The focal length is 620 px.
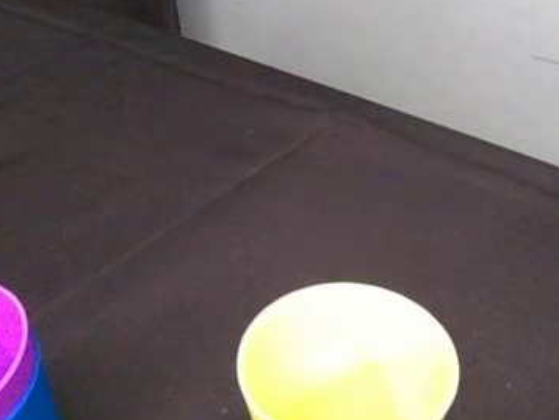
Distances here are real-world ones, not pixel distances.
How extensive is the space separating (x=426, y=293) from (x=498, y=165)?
0.445 ft

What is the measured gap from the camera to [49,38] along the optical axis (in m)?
0.617

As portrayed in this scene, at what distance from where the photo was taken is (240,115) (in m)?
0.475

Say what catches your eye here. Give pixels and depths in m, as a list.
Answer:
- yellow-green cup (349, 414): 0.214 m

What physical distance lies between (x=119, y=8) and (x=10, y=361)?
0.756 m

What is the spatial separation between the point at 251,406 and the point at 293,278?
0.540 feet

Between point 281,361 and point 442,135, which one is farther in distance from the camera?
point 442,135

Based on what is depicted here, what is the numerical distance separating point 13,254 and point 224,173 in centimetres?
13.9

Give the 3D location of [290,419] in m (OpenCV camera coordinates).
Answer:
(0.004, 0.073, 0.208)

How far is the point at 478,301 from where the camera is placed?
30.7 centimetres

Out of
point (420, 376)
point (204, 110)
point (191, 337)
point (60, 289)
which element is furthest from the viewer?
point (204, 110)

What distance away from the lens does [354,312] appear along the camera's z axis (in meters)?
0.198

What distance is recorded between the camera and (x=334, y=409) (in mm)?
214

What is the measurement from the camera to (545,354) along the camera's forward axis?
277 millimetres

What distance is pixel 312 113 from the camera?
0.472 meters

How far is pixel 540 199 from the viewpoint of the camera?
0.374 meters

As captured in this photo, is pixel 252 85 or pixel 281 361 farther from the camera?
pixel 252 85

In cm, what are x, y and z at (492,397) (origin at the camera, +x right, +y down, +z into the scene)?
(9.2, 8.1, 25.9)
